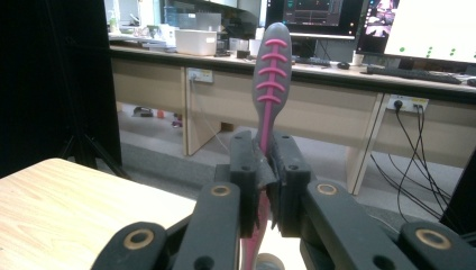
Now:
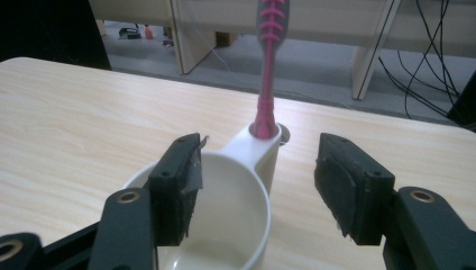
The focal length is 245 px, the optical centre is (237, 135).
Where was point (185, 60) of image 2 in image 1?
[191, 143]
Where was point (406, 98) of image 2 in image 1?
[399, 196]
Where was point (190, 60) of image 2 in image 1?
[195, 143]
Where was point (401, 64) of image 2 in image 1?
[391, 162]
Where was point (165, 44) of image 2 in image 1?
[174, 124]
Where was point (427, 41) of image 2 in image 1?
[410, 149]
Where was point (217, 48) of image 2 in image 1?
[221, 133]
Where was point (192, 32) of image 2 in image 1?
[200, 119]
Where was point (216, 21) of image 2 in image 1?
[223, 114]
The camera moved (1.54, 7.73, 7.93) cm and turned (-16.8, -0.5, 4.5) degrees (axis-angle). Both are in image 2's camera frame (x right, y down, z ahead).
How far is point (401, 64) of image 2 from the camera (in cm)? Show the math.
Same point in image 1: (391, 162)
Lens distortion: small
Corrected for the turn = (391, 162) rotated by (16.8, 0.5, -4.5) degrees = (396, 77)
Shift in y = 77 - 64 = 13 px
Pixels from centre = 77 - 135 = -58 px
Depth = (focal length × move down - pixels from centre × move ahead) / shift = (245 × 7.73 - (-58) × 7.93) / 13 = (1893.85 - (-459.94)) / 13 = 2353.79 / 13 = 181.1 cm
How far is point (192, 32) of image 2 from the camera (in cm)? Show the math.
Same point in image 1: (200, 119)
Lens distortion: small
Corrected for the turn = (200, 119) rotated by (16.8, 0.5, -4.5) degrees = (196, 47)
Shift in y = 47 - 32 = 15 px
Pixels from centre = 47 - 135 = -88 px
Depth = (focal length × move down - pixels from centre × move ahead) / shift = (245 × 7.73 - (-88) × 7.93) / 15 = (1893.85 - (-697.84)) / 15 = 2591.69 / 15 = 172.8 cm
